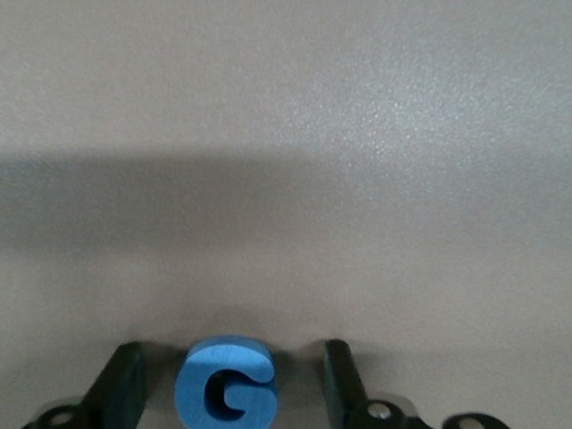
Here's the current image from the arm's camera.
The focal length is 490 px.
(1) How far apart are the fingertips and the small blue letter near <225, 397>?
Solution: 0.018m
